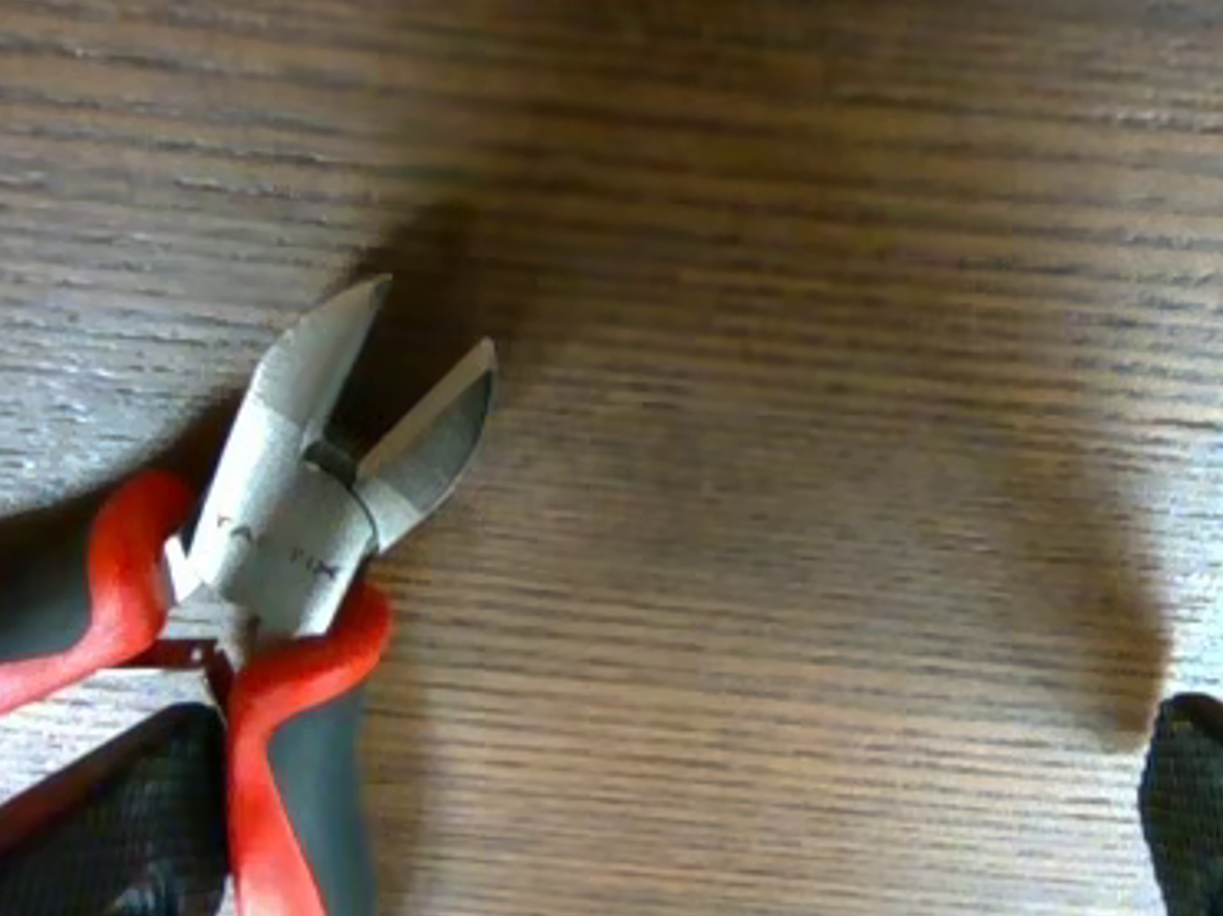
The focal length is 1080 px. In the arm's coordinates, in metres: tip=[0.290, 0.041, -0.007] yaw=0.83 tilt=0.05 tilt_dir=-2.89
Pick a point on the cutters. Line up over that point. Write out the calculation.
Cutters: at (271, 611)
Spot straight below the gripper: (694, 706)
Gap right in the image ≈ -0.035 m
Gap up in the image ≈ 0.016 m
Image right, in the arm's axes = (cos(yaw), sin(yaw)) = (cos(0.83), sin(0.83)) = (0.675, 0.738)
Image up, in the arm's axes = (-sin(yaw), cos(yaw)) = (-0.738, 0.675)
Move = gap right * image right + gap up * image up = -0.035 * (0.675, 0.738) + 0.016 * (-0.738, 0.675) = (-0.035, -0.015) m
Target = tip + move = (0.290, 0.041) + (-0.035, -0.015) = (0.255, 0.026) m
Length of the move = sqrt((-0.035)^2 + (-0.015)^2) = 0.038 m
Lined up to begin with (within 0.02 m)? 0.038 >= 0.02, so no
